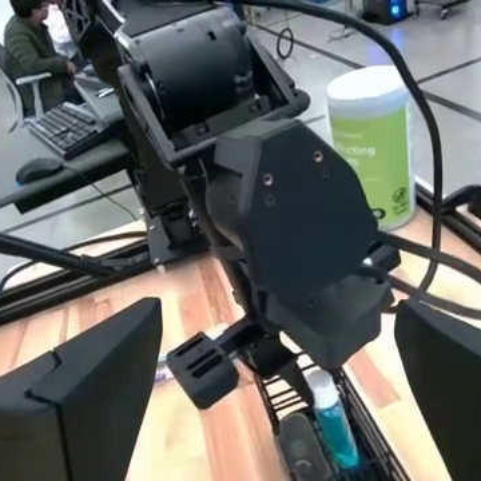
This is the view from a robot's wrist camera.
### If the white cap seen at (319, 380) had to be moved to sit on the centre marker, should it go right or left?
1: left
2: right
1

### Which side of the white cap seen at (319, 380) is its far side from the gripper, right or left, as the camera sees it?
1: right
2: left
1

